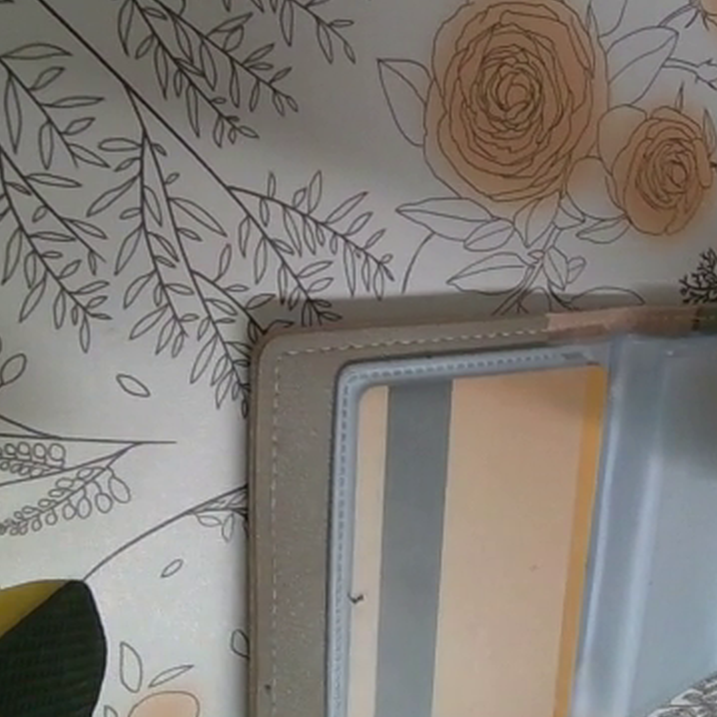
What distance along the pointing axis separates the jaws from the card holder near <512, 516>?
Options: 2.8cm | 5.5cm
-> 5.5cm
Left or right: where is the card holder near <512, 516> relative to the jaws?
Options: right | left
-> right
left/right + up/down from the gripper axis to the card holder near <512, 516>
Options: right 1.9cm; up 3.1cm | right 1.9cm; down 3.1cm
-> right 1.9cm; down 3.1cm
